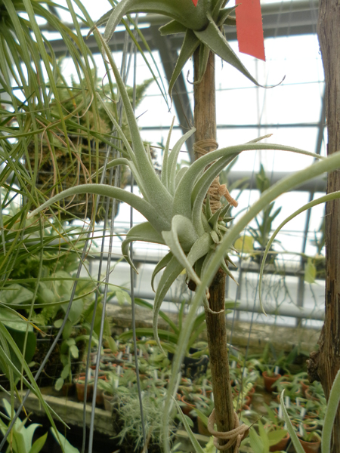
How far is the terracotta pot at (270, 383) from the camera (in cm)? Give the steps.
Endpoints: (266, 371), (266, 391)
Actual size ~ 10.2 cm
Apparent size = 391 - 371 = 20 px
Focal length ~ 370 px
Depth = focal length * actual size / apparent size = 370 * 10.2 / 20 = 188.7 cm
